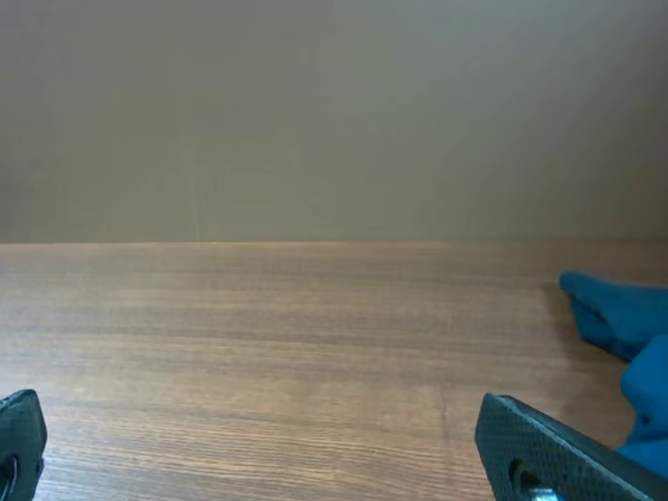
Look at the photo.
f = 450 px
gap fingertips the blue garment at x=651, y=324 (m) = 0.375
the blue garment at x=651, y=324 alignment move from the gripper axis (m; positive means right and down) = 0.285, 0.120
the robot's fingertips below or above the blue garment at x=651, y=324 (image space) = below
